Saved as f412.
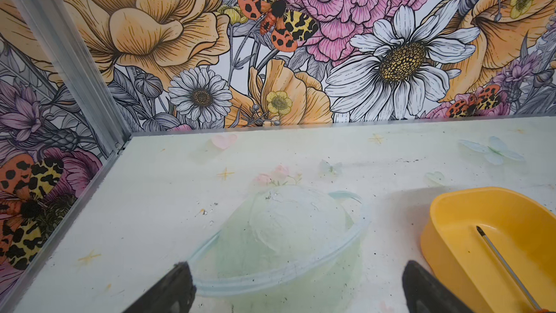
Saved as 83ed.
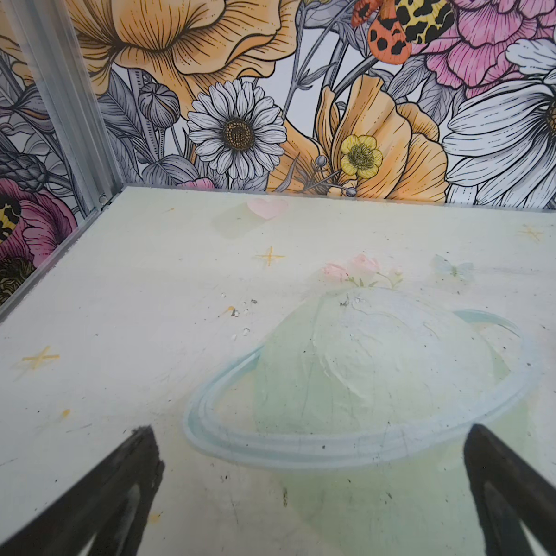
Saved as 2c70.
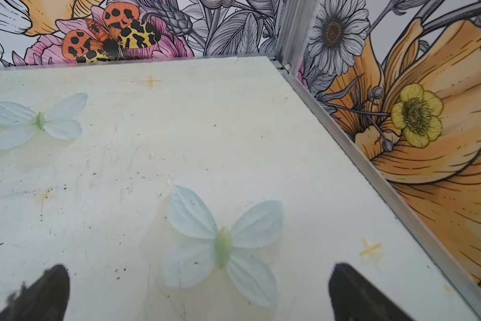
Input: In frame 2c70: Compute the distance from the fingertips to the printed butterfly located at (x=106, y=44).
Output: My estimate: 40 centimeters.
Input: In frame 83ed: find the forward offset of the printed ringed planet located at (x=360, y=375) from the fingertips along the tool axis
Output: The printed ringed planet located at (x=360, y=375): 11 centimeters.
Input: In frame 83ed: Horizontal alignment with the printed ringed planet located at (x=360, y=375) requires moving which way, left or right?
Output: Right, no doubt.
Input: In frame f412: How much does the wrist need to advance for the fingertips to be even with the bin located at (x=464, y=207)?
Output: I'd say 17 centimeters.
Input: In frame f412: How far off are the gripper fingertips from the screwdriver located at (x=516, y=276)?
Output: About 33 centimeters.
